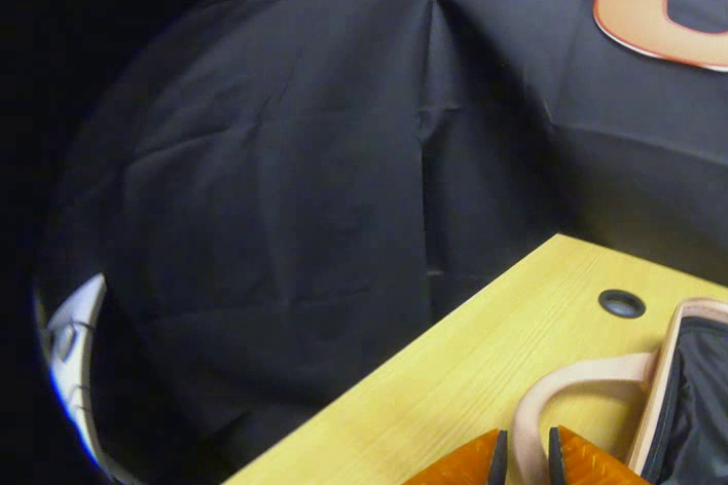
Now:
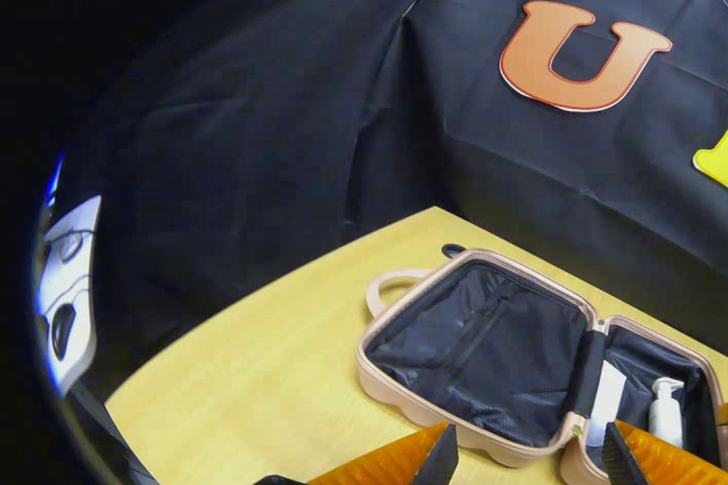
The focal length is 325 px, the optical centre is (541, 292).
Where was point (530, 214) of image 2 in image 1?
[712, 226]
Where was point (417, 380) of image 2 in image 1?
out of view
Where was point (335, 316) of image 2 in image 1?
out of view
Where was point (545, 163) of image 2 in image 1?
[719, 146]
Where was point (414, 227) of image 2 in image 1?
[545, 270]
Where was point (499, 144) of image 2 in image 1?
[641, 126]
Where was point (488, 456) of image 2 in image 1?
out of view
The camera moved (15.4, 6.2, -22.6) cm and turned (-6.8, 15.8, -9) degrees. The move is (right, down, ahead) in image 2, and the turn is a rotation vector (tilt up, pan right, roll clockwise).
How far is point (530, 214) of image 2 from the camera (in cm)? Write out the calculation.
In image 1: (712, 226)
Lens distortion: too large to triangulate
Depth ≈ 64.2 cm
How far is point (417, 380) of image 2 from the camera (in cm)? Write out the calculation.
In image 1: out of view, so can't triangulate
Depth ≈ 26.9 cm
